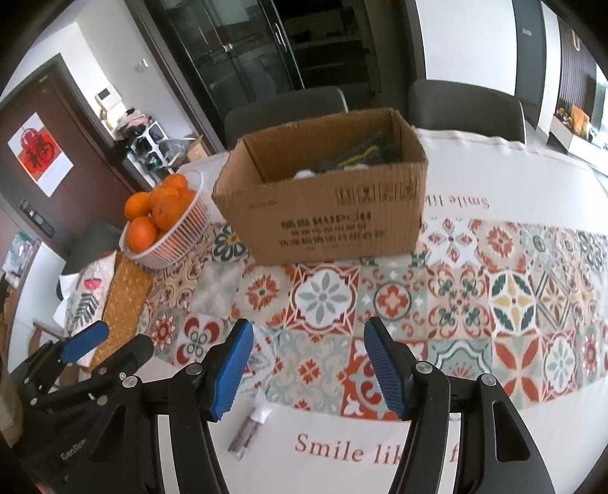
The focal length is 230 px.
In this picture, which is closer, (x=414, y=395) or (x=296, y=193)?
(x=414, y=395)

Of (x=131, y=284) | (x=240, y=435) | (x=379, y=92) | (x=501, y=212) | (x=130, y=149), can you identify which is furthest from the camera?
(x=130, y=149)

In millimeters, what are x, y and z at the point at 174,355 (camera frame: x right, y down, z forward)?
(-222, 155, 323)

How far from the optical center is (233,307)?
13.41 inches

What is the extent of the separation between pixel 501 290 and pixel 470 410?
10.74 inches

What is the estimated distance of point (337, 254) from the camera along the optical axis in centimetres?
31.6

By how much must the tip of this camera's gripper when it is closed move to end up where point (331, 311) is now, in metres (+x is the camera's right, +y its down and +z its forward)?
(0.029, 0.028, 0.170)

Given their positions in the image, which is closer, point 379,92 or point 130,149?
point 379,92

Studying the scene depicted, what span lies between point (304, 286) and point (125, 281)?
0.359m

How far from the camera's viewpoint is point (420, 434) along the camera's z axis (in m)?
0.047

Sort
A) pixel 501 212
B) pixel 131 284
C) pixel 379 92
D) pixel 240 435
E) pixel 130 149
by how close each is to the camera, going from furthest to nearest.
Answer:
1. pixel 130 149
2. pixel 379 92
3. pixel 131 284
4. pixel 501 212
5. pixel 240 435

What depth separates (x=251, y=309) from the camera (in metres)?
0.330

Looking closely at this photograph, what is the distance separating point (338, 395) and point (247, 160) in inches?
13.79

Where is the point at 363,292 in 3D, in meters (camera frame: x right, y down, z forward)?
(0.073, 0.040, 0.301)

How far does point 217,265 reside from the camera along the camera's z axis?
1.300ft

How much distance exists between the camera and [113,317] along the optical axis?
1.056 ft

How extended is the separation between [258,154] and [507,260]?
42.0cm

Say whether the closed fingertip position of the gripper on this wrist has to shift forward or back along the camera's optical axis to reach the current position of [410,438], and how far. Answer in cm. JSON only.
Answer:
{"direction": "back", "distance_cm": 7.8}

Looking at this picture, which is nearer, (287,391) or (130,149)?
(287,391)

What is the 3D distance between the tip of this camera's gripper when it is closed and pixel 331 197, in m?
0.143

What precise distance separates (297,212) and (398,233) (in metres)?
0.121

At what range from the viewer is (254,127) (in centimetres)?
58.0

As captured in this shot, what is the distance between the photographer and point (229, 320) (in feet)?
1.088

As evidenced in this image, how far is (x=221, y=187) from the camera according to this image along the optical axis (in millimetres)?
260

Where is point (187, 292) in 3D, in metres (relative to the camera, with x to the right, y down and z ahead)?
(-0.217, 0.056, 0.383)

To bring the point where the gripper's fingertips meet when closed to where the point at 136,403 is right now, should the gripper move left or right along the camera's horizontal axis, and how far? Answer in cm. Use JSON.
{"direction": "left", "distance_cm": 6.2}

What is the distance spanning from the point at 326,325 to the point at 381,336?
0.197 m
